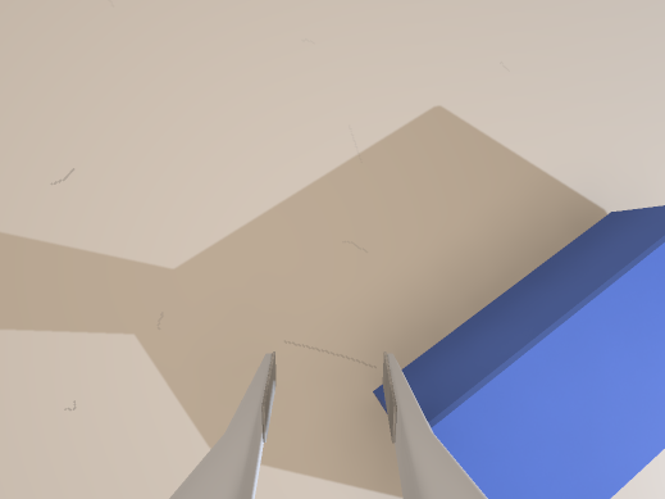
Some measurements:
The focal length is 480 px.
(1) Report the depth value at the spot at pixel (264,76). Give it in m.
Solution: 0.202 m
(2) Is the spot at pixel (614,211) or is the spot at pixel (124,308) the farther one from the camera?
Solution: the spot at pixel (614,211)
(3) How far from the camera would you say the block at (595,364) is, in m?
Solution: 0.170 m
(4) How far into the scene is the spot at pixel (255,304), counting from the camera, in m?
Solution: 0.199 m
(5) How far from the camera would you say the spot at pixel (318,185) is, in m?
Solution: 0.205 m
